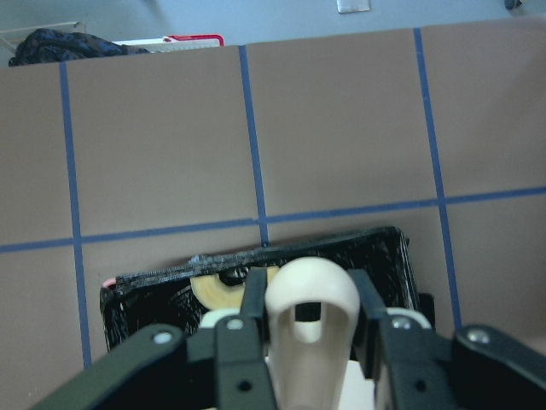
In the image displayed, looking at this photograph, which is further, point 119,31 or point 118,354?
point 119,31

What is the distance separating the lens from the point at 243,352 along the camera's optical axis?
0.305ft

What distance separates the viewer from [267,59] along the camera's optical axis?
53.4 centimetres

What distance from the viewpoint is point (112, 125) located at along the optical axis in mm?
523

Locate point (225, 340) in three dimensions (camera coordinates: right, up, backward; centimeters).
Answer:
(-1.3, -3.4, -9.8)

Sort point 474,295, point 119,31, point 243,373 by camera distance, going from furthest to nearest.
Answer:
point 119,31 > point 474,295 > point 243,373

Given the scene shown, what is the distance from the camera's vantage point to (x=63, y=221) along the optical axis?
1.672 feet

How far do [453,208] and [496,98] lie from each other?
0.16 meters

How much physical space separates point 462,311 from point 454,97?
0.28 metres

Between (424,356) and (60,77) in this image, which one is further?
(60,77)

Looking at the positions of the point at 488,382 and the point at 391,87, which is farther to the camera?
the point at 391,87

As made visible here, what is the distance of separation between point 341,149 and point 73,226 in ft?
1.19

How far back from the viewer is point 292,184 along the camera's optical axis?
0.52 metres

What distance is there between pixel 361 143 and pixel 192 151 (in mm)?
224

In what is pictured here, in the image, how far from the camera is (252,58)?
53.3 cm

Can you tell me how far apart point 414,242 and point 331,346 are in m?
0.40

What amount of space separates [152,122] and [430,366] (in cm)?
50.1

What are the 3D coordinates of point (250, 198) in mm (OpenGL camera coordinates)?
(-34, 7, -515)

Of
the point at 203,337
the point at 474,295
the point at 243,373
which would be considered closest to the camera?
the point at 243,373

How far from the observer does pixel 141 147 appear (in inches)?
20.46

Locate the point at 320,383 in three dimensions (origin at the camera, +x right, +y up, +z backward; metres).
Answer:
(0.016, -0.067, -0.146)

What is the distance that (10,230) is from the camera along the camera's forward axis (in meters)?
0.51

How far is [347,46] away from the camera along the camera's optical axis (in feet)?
1.75
